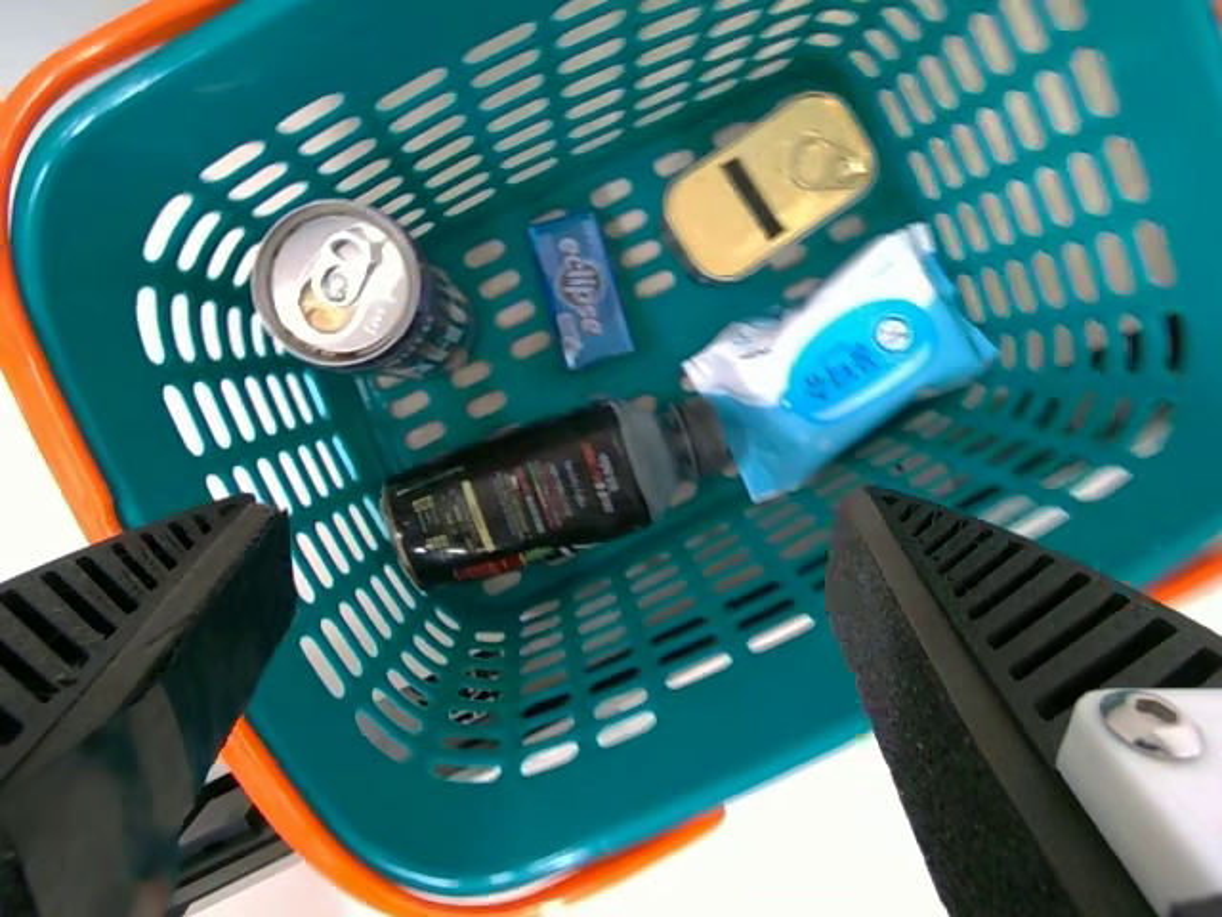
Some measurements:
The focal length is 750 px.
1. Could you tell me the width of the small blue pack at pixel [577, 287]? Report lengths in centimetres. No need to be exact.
about 4 centimetres
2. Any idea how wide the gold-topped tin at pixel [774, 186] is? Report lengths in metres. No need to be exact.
about 0.06 metres
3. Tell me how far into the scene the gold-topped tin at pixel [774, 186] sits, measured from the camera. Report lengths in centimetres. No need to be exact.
about 35 centimetres
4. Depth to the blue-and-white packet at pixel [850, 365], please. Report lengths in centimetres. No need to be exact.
about 35 centimetres
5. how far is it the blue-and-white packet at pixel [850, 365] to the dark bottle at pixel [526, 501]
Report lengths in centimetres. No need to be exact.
about 17 centimetres
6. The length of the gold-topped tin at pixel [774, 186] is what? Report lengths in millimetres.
about 100 millimetres
